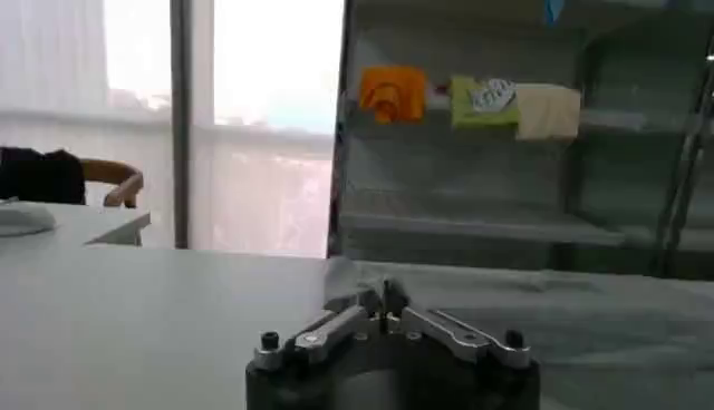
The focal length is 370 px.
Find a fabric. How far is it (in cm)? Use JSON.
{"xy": [393, 87], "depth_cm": 100.4}
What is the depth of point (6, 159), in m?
1.301
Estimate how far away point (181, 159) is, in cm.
162.4
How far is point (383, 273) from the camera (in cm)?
50.8
